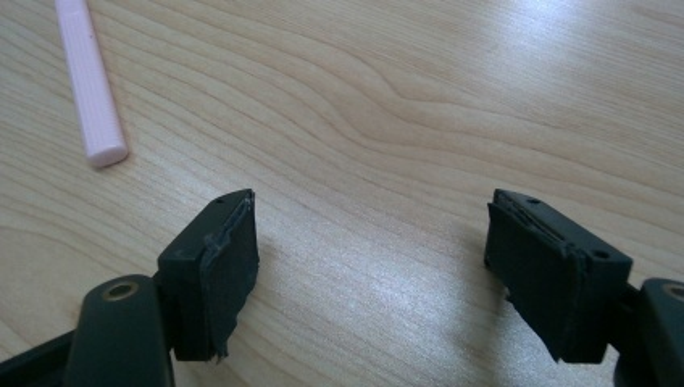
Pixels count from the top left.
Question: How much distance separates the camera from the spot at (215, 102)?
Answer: roughly 5.5 in

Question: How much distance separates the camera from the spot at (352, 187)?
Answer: roughly 4.7 in

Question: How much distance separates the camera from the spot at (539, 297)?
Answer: roughly 2.9 in

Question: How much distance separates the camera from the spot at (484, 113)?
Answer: roughly 5.4 in

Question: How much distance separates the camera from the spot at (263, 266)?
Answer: roughly 4.2 in

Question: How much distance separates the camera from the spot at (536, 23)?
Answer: roughly 6.4 in

